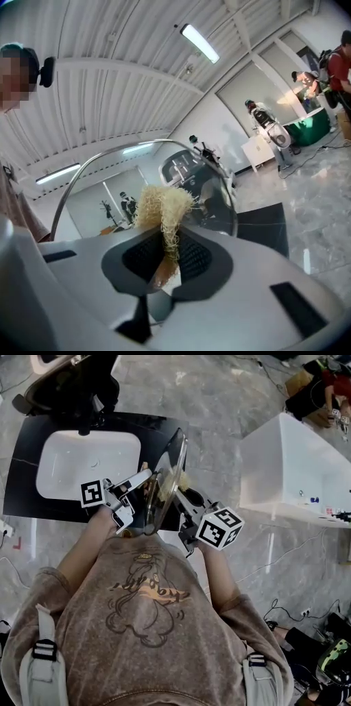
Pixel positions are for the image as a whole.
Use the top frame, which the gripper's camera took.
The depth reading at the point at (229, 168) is 3.3 m.
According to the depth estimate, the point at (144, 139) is 3.3 m from the camera.
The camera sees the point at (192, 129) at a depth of 3.6 m.
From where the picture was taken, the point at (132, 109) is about 2.1 m away.
